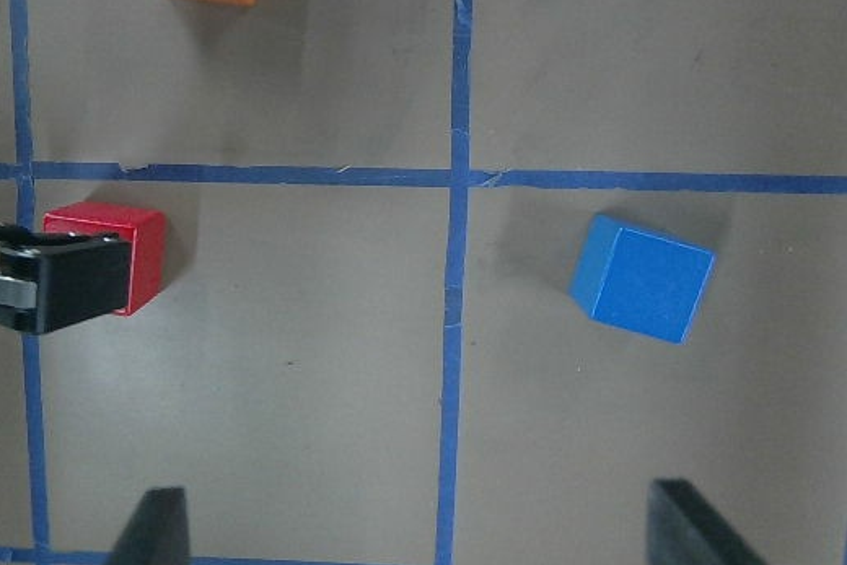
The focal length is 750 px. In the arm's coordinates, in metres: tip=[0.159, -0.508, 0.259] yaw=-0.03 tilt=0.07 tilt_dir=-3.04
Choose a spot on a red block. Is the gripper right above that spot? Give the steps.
Red block: pixel (142, 227)
Spot straight below the gripper: (412, 281)
Gap right in the picture: about -0.141 m
Gap up in the picture: about 0.037 m
Picture right, in the arm's axes = (cos(yaw), sin(yaw)) = (cos(-0.03), sin(-0.03)) = (1.000, -0.030)
Picture up, in the arm's axes = (-sin(yaw), cos(yaw)) = (0.030, 1.000)
Move = gap right * picture right + gap up * picture up = -0.141 * (1.000, -0.030) + 0.037 * (0.030, 1.000) = (-0.140, 0.041) m
Target = tip + move = (0.159, -0.508) + (-0.140, 0.041) = (0.019, -0.467) m
Distance to move = sqrt((-0.140)^2 + 0.041^2) = 0.146 m
Lined up (within 0.02 m)? 0.146 >= 0.02, so no
